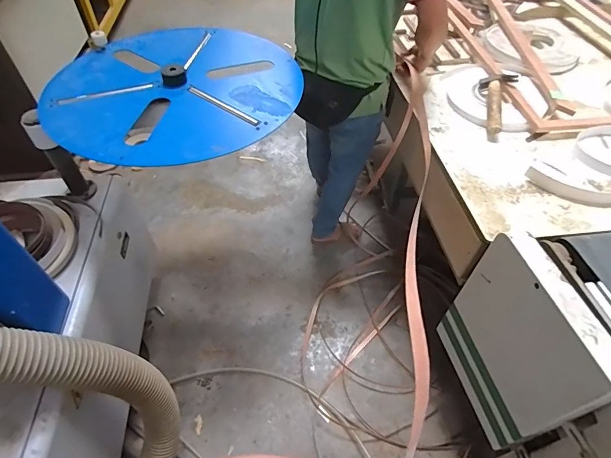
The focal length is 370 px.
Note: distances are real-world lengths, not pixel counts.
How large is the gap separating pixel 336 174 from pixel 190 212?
90.8 centimetres

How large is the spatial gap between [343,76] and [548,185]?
2.120 ft

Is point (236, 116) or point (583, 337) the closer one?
point (583, 337)

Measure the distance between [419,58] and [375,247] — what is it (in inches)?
35.88

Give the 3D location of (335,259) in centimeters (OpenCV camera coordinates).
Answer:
(13.7, 15.0, 182.3)

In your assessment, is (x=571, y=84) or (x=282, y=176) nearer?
(x=571, y=84)

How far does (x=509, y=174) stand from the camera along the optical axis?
41.19 inches

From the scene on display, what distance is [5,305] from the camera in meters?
0.729

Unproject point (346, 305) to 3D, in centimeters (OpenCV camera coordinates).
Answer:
(17.4, 33.7, 167.1)

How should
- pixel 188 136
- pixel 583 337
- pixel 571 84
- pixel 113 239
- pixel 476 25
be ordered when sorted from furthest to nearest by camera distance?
pixel 476 25 > pixel 571 84 > pixel 113 239 > pixel 188 136 > pixel 583 337

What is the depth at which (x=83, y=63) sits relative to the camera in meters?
1.086

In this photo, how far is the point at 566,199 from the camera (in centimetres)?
99.5

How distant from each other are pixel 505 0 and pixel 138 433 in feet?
7.948

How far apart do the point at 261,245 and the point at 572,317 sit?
1371 mm

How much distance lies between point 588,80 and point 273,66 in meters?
1.115

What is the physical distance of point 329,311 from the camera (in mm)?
1650

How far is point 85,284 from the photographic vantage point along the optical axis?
99.6cm

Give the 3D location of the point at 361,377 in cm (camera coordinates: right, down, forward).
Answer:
(20.7, 57.1, 145.6)

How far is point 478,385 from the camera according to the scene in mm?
1039

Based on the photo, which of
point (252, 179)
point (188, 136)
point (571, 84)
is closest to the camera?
point (188, 136)

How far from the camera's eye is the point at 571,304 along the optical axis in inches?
28.60

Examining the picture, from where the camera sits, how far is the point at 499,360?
0.952 meters

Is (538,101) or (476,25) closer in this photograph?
(538,101)
